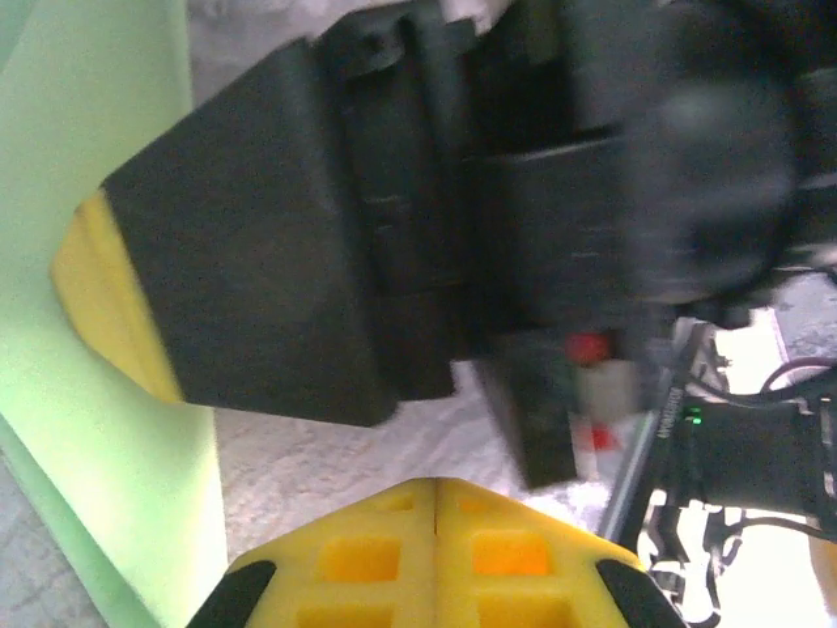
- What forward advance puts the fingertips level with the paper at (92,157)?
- ~46 millimetres.
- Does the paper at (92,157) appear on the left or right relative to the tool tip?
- Left.
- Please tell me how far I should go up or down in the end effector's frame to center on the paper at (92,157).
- 55 millimetres up.
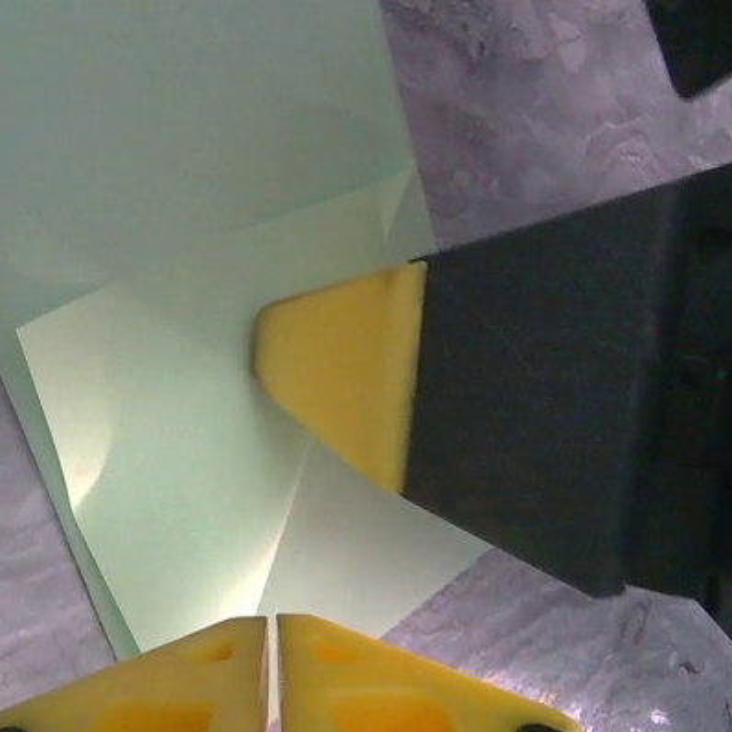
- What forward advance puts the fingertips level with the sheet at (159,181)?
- ~59 millimetres.
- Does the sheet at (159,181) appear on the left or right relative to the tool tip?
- Left.
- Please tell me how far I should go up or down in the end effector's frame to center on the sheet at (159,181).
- 49 millimetres up.
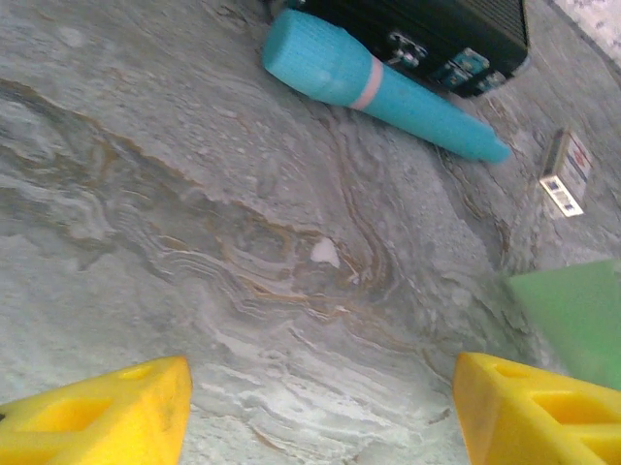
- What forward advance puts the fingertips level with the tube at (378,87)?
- ~196 millimetres.
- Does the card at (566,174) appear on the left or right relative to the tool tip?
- Right.
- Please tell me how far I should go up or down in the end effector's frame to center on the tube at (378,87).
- 51 millimetres up.
